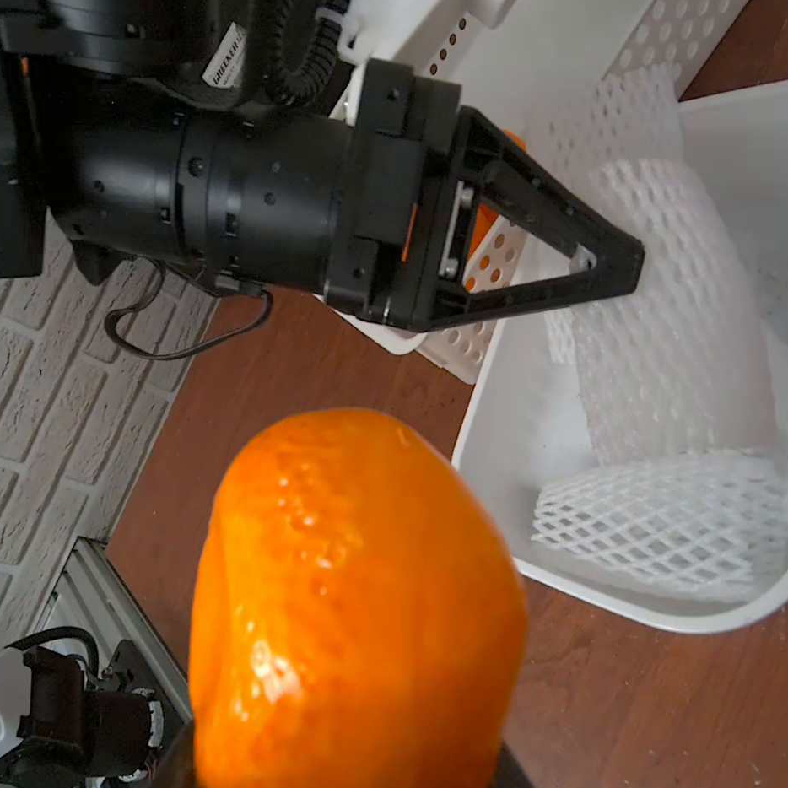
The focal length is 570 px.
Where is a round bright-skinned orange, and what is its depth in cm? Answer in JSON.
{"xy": [360, 599], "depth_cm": 7.1}
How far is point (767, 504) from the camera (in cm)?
24.1
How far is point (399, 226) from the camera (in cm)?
17.5
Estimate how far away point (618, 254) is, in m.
0.20
